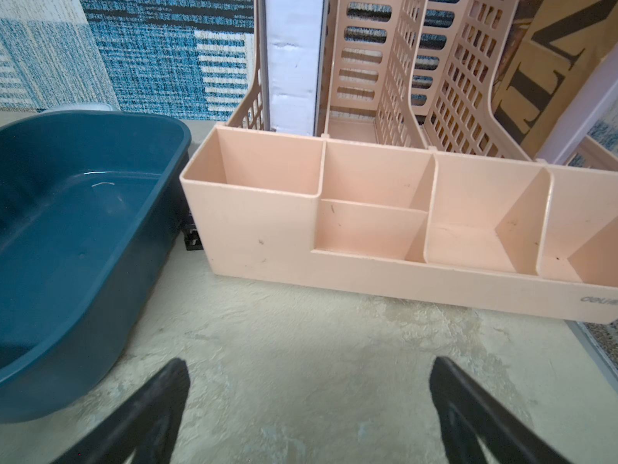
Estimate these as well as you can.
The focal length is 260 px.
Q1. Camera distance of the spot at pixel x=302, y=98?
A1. about 222 mm

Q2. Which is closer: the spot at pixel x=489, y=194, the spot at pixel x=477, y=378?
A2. the spot at pixel x=477, y=378

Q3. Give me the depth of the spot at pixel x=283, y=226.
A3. about 168 mm

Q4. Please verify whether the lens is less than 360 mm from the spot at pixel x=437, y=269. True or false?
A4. true

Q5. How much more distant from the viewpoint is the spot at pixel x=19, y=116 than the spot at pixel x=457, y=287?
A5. about 183 mm

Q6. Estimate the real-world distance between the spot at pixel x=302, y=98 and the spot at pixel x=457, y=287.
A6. about 188 mm

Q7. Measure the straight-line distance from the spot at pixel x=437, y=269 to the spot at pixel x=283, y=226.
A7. about 111 mm

